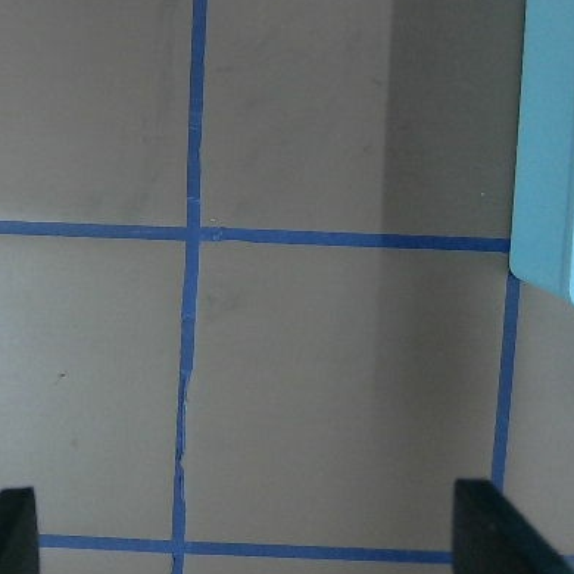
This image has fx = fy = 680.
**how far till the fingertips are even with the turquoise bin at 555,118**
Estimated 28.5 cm.

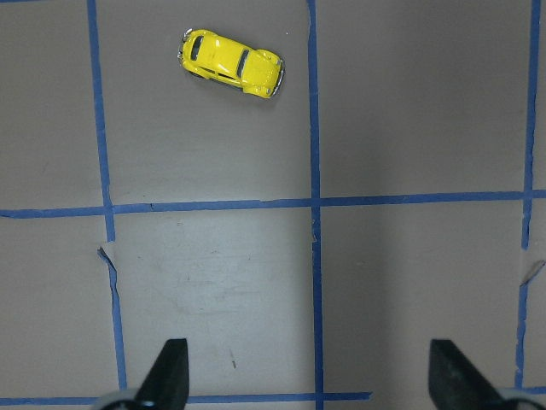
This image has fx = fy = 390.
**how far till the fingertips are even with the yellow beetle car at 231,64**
Estimated 27.3 cm.

